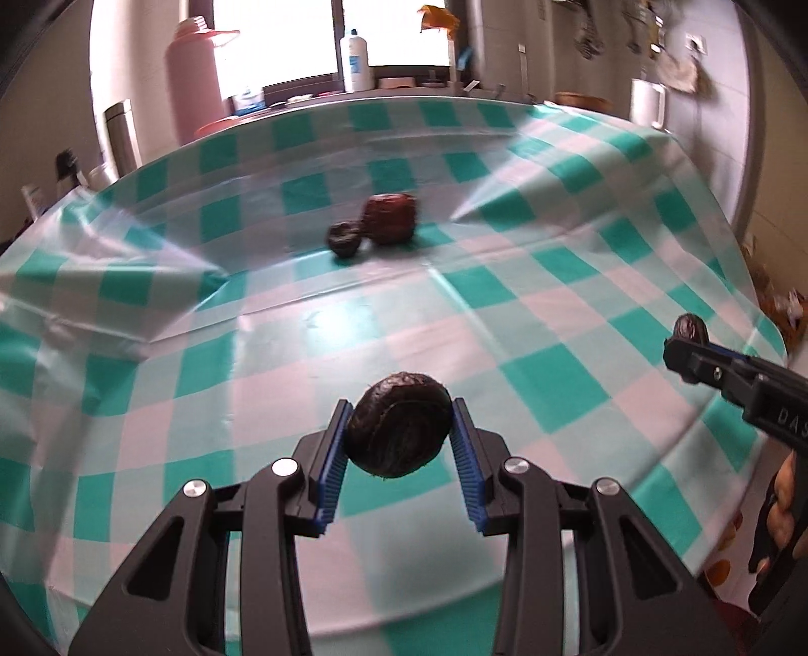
Prompt: With +z pointing forward from the camera, does the dark round fruit at (x=398, y=425) have the lesser z coordinate compared with the small dark fruit at (x=345, y=238)?
Response: yes

Prompt: In 'the larger reddish-brown fruit at (x=390, y=218) is ___ the camera than the dark round fruit at (x=398, y=425)', which phrase, farther from or closer to, would make the sentence wrong?
Response: closer to

